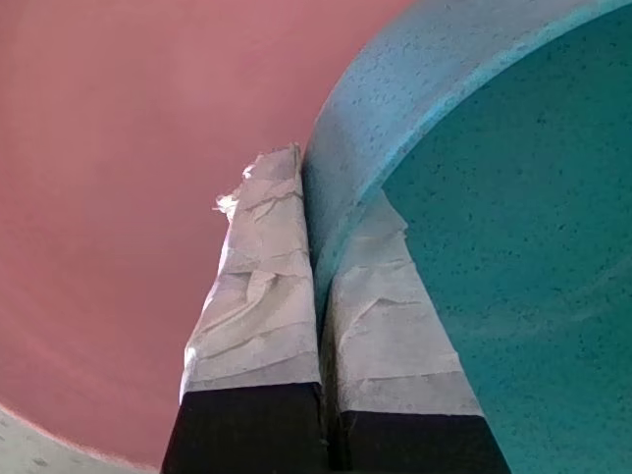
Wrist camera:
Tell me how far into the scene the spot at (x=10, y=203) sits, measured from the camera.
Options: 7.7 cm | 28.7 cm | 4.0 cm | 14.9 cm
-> 14.9 cm
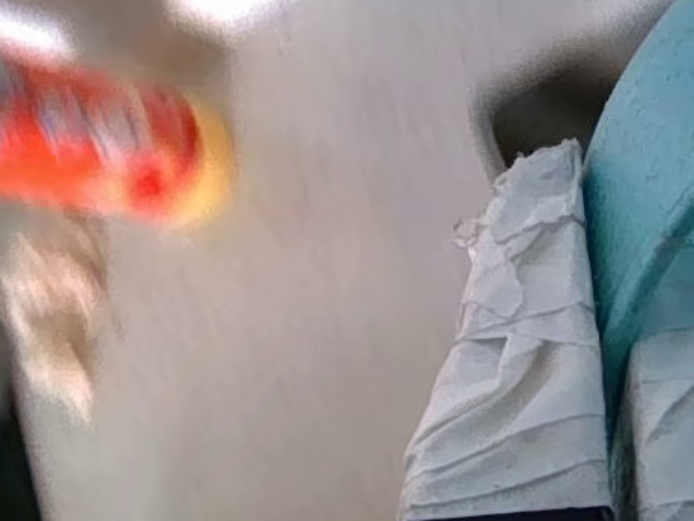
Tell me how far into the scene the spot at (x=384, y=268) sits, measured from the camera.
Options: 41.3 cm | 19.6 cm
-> 41.3 cm
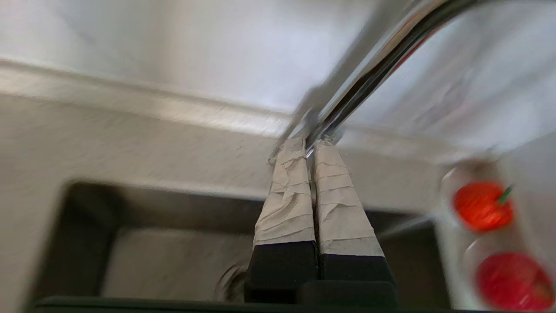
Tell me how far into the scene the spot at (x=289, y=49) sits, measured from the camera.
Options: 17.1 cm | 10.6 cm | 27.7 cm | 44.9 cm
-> 27.7 cm
